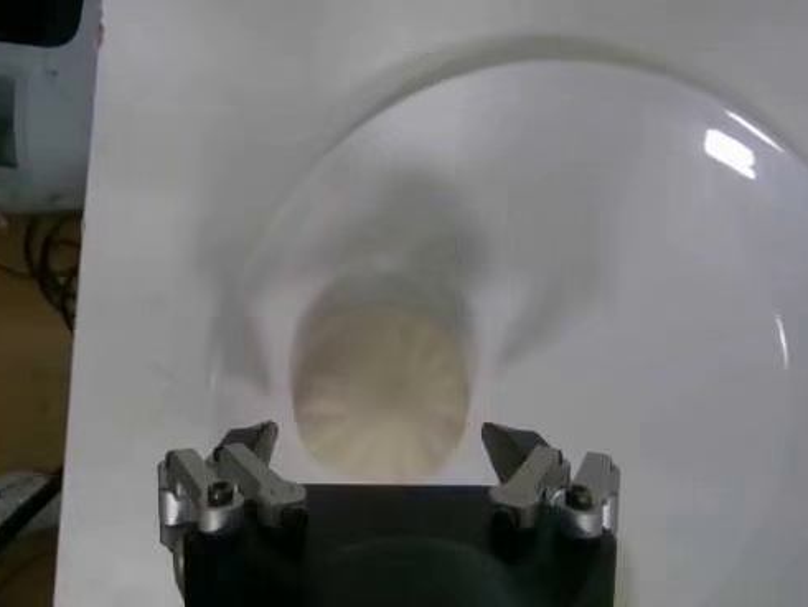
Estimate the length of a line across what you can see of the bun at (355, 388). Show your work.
Physical size ≈ 8.1 cm
Endpoints: (294, 388), (467, 388)
Apparent size = 467 - 294 = 173 px
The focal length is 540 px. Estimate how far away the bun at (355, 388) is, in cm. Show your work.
Depth = focal length · physical size / apparent size = 540 · 8.1 / 173 = 25.3 cm
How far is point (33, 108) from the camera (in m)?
0.729
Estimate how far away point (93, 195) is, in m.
0.256
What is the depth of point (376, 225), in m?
0.250
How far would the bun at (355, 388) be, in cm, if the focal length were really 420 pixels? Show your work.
Depth = focal length · physical size / apparent size = 420 · 8.1 / 173 = 19.7 cm
